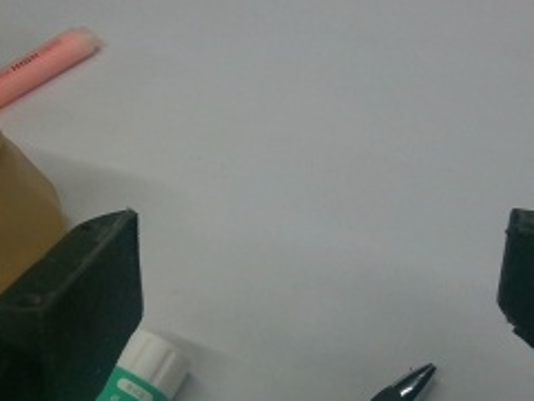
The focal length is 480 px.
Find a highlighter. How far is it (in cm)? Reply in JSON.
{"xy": [76, 45], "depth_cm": 32.4}
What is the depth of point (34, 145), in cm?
28.1
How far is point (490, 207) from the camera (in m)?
0.20
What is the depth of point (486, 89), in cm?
24.8
